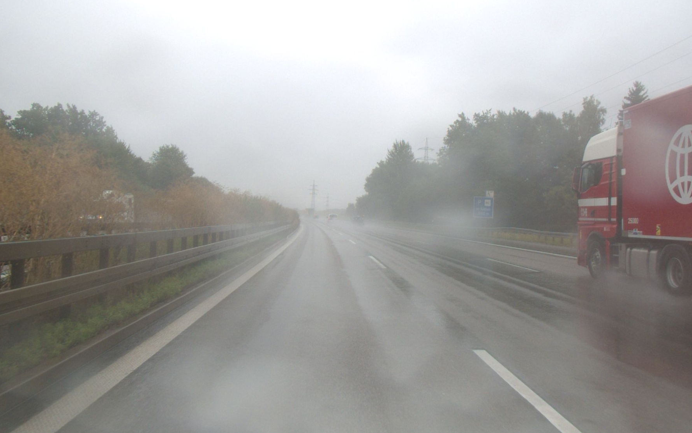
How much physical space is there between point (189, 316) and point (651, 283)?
29.3 ft

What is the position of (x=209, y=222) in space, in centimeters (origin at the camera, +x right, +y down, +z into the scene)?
(-519, 21, 2380)

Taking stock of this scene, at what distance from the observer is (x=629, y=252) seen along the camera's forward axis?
14862 mm

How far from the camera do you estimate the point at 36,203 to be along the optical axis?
901cm

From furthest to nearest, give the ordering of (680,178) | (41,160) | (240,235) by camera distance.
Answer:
(240,235) → (680,178) → (41,160)

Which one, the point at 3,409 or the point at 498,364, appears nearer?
the point at 3,409

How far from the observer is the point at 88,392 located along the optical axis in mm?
5433

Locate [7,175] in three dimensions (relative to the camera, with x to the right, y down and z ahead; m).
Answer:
(-3.89, -0.45, 7.23)

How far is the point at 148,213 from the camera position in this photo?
15269 mm

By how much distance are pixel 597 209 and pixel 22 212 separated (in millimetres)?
13965

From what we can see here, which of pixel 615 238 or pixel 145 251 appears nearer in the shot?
pixel 145 251

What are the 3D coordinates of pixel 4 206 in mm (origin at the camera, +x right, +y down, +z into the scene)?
(-3760, -100, 6913)

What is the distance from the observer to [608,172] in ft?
53.8

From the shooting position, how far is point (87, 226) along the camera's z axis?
1011 cm

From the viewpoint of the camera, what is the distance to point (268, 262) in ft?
67.5

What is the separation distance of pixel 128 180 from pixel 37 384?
6607mm

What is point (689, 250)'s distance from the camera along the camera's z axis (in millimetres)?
12361

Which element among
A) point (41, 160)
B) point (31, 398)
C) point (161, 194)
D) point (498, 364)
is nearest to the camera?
point (31, 398)

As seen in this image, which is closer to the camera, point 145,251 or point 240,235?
point 145,251

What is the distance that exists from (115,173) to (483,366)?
7.50 metres

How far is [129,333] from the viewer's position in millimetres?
7771

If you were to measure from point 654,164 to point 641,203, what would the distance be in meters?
0.95

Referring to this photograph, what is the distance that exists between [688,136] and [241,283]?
9717 millimetres
